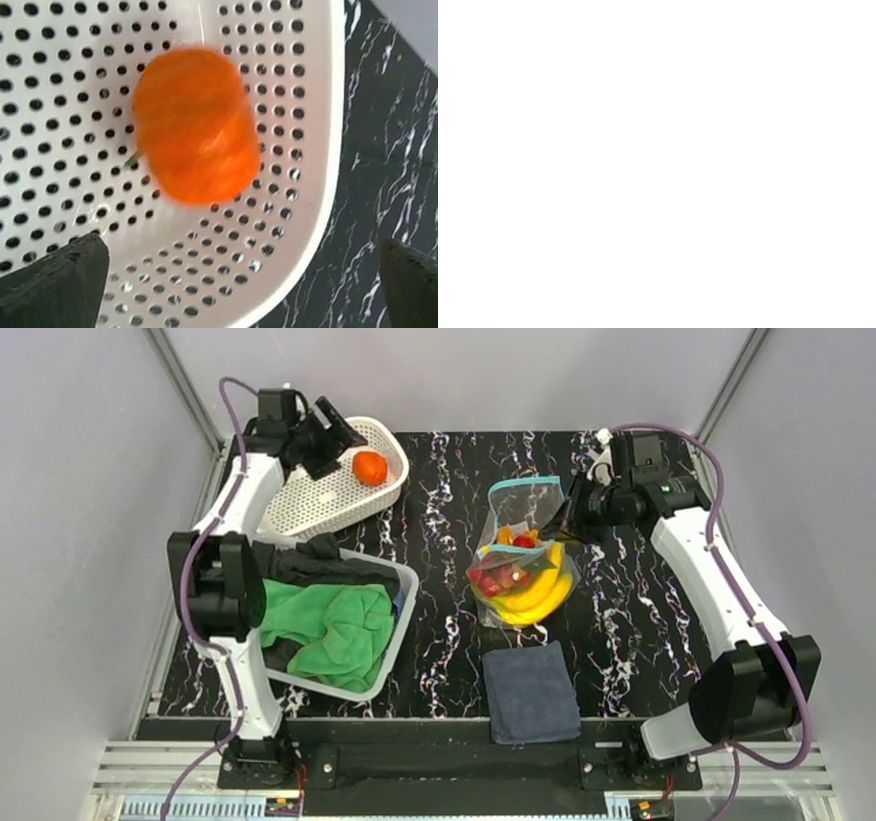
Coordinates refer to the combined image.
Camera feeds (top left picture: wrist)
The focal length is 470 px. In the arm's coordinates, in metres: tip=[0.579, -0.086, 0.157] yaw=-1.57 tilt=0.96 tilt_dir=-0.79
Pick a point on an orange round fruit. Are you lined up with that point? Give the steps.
Orange round fruit: at (196, 125)
Spot straight below the gripper: (60, 174)
Offset right in the picture ~ 0.035 m
Offset up in the picture ~ 0.028 m
Picture right, in the arm's axes = (cos(yaw), sin(yaw)) = (cos(-1.57), sin(-1.57)) = (0.001, -1.000)
Picture up, in the arm's axes = (-sin(yaw), cos(yaw)) = (1.000, 0.001)
Move = offset right * picture right + offset up * picture up = 0.035 * (0.001, -1.000) + 0.028 * (1.000, 0.001) = (0.028, -0.035) m
Goal = tip + move = (0.579, -0.086) + (0.028, -0.035) = (0.607, -0.121) m
Length of the move = sqrt(0.028**2 + (-0.035)**2) = 0.045 m
Lined up (within 0.02 m)? 0.045 >= 0.02, so no
